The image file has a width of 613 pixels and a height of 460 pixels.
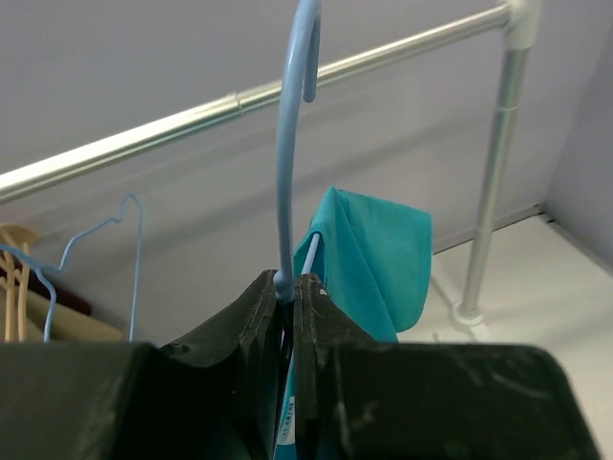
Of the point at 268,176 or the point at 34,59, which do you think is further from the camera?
the point at 268,176

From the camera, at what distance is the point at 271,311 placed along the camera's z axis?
0.10 m

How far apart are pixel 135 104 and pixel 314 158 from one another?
269 millimetres

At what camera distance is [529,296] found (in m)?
0.71

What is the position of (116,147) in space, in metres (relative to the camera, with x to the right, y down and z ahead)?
(-0.134, -0.064, 0.267)

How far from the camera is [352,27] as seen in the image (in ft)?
1.56

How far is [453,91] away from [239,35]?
354 mm

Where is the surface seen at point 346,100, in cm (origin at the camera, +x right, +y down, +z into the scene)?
(6.4, -20.0, 55.1)

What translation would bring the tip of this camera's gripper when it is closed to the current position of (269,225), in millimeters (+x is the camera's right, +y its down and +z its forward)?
(-53, -35, 513)

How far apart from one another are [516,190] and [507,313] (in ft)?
0.95

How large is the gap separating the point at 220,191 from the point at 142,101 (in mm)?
175

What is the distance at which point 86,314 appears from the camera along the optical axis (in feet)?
2.08

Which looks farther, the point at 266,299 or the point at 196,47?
the point at 196,47

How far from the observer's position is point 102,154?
0.27 meters

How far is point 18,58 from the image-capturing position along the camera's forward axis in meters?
0.39

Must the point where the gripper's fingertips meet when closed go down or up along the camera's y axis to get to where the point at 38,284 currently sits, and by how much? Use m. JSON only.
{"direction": "down", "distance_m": 0.055}

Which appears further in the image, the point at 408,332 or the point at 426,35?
the point at 408,332

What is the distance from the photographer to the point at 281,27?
17.70 inches

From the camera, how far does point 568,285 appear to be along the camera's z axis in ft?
2.34

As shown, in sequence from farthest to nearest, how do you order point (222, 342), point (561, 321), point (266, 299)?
point (561, 321), point (266, 299), point (222, 342)

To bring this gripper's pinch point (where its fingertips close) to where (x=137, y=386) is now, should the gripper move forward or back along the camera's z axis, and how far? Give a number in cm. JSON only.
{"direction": "back", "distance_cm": 11.6}

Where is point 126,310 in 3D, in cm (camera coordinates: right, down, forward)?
(-32.6, 14.0, 69.1)

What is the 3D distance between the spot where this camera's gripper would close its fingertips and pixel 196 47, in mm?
390

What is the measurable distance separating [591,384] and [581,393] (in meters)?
0.02

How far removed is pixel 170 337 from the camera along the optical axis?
0.78 meters

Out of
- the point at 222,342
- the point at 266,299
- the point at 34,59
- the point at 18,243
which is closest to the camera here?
the point at 222,342

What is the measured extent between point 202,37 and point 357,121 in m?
0.26
